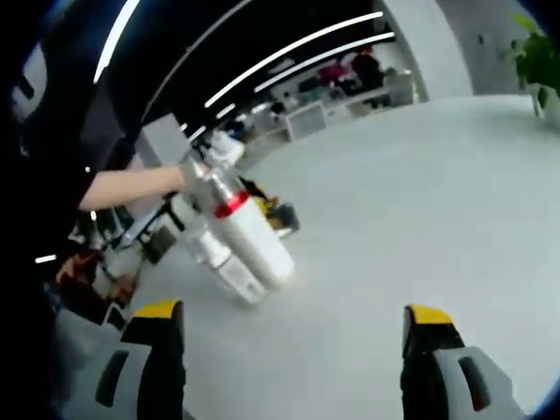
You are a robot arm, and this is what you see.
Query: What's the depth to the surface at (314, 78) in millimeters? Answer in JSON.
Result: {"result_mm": 4052}
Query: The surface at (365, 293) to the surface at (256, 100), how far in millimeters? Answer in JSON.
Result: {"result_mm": 5565}
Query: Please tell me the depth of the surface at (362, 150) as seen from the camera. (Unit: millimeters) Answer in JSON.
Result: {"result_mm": 490}
